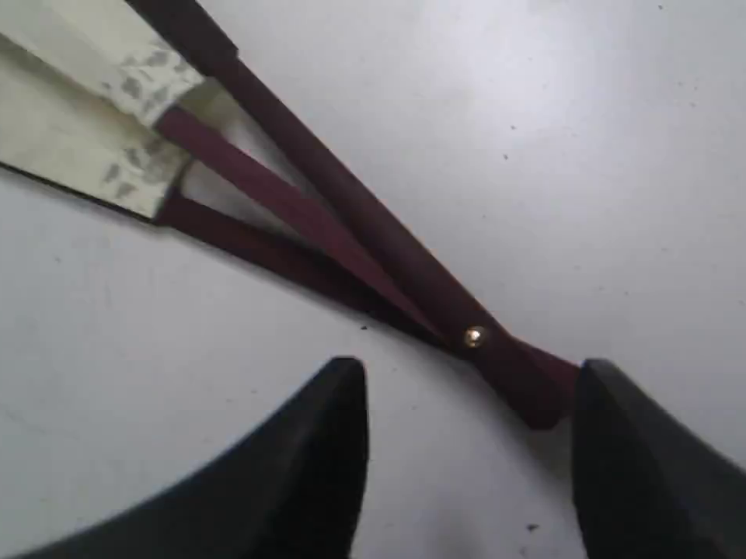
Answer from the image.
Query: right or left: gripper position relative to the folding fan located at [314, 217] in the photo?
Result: right
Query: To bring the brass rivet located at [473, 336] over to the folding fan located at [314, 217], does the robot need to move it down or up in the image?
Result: up
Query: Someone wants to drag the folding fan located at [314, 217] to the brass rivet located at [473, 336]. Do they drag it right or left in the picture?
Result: right
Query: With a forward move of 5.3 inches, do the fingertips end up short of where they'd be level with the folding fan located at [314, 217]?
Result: no
